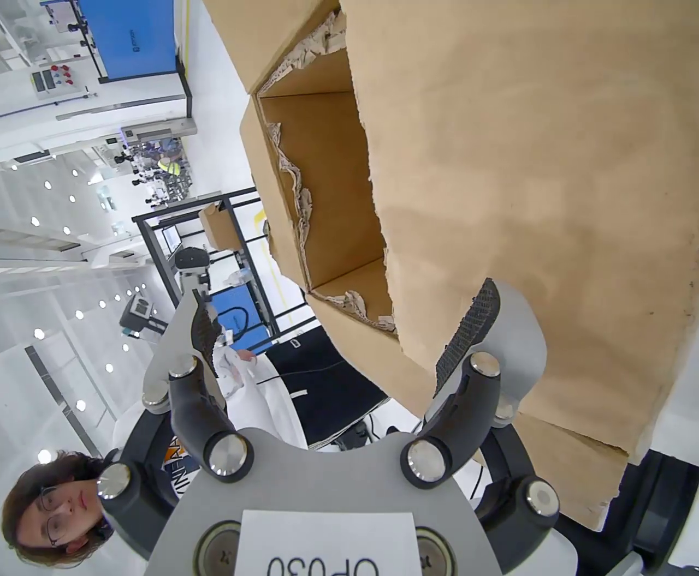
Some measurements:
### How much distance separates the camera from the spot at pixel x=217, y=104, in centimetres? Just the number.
281.4

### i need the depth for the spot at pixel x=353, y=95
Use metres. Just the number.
0.305

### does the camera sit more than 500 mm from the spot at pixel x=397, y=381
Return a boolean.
False

